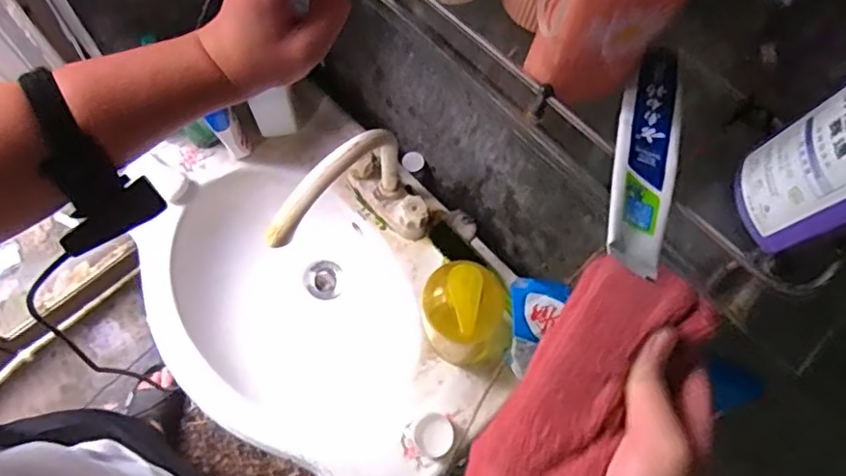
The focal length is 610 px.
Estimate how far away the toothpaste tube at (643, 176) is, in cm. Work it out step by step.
Edges: (659, 47), (632, 272)
True span ≈ 12.4 cm
Span in the image = √((659 − 632)² + (272 − 47)²) = 227 px
Depth = focal length × true span / span in the image = 610 × 12.4 / 227 = 33.3 cm
